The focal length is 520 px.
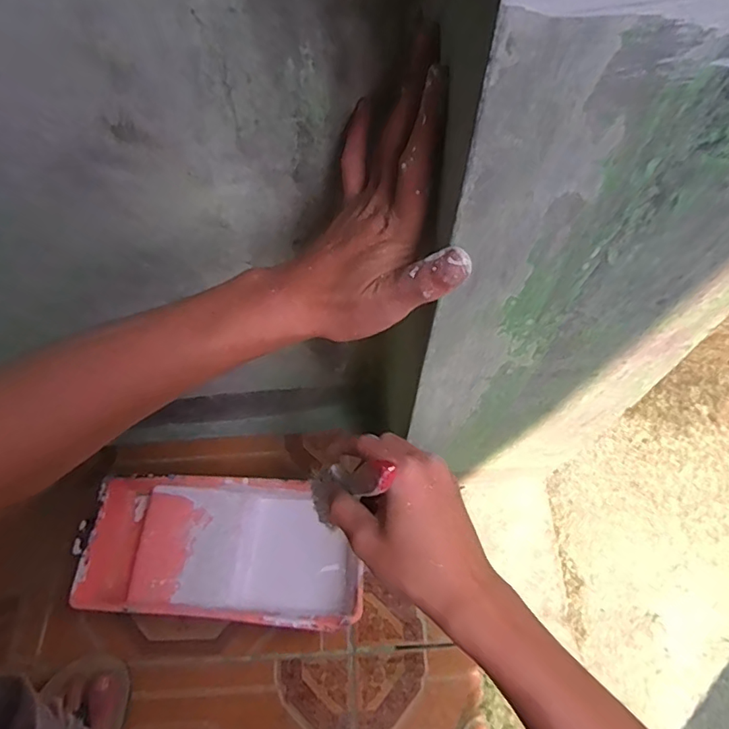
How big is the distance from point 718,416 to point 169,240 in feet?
2.688

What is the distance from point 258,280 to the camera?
316 millimetres

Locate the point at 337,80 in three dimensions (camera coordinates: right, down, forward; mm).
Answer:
(-16, -172, 315)

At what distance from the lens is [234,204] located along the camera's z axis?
1.286 feet

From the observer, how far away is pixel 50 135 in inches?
12.93

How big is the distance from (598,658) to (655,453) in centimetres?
30.6

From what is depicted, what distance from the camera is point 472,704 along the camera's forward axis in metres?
0.570

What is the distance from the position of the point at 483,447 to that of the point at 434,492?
0.758ft

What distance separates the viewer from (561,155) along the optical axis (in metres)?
0.217

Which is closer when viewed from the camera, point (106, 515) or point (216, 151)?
point (216, 151)

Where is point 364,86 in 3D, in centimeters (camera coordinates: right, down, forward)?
(0.0, -17.0, 31.8)

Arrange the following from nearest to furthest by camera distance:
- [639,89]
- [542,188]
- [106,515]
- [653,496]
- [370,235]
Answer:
[639,89]
[542,188]
[370,235]
[106,515]
[653,496]

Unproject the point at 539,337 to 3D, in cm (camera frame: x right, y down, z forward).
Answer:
(11.7, -1.8, 34.8)

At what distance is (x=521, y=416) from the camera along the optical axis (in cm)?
46.8

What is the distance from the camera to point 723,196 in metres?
0.244

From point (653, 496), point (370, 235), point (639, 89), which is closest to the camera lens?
point (639, 89)

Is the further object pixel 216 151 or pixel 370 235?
pixel 216 151

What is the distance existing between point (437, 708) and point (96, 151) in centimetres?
62.1

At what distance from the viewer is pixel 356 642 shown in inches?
23.73

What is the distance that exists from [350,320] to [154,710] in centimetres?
54.1

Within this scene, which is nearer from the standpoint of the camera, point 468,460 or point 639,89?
point 639,89

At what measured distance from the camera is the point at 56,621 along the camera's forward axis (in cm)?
61.6

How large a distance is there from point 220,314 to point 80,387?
0.084 metres
